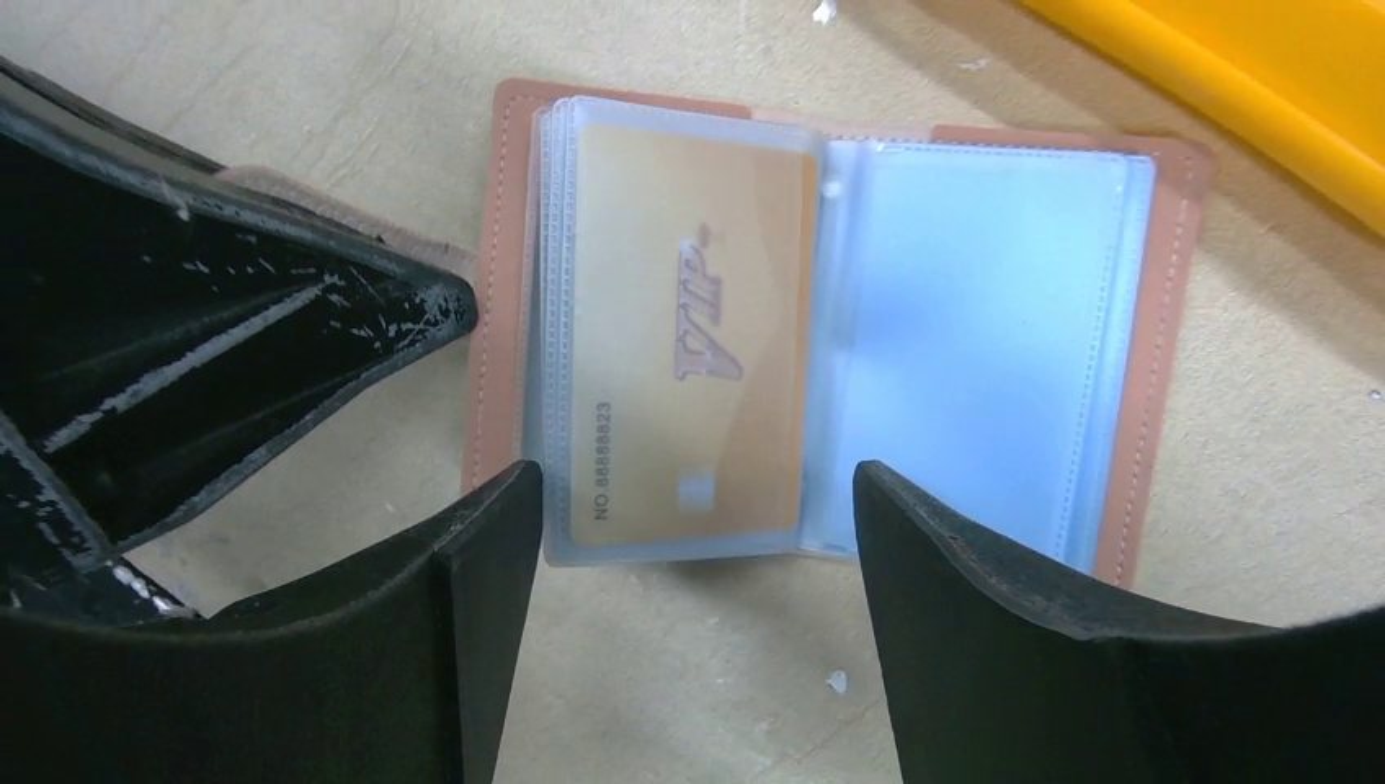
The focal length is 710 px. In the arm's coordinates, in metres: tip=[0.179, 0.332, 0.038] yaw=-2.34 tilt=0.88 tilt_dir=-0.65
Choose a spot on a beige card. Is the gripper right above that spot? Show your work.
Beige card: at (694, 204)
Where the gripper would land: (701, 474)
Offset right in the image ≈ 0.000 m
Offset up in the image ≈ 0.057 m
Image right, in the arm's axes = (cos(yaw), sin(yaw)) = (cos(-2.34), sin(-2.34)) = (-0.696, -0.718)
Image up, in the arm's axes = (-sin(yaw), cos(yaw)) = (0.718, -0.696)
Move = offset right × image right + offset up × image up = 0.000 × (-0.696, -0.718) + 0.057 × (0.718, -0.696) = (0.041, -0.040) m
New position = tip + move = (0.179, 0.332) + (0.041, -0.040) = (0.220, 0.292) m
Distance to move = √(0.041² + (-0.040)²) = 0.057 m
Lined up (within 0.02 m)? 0.057 ≥ 0.02, so no
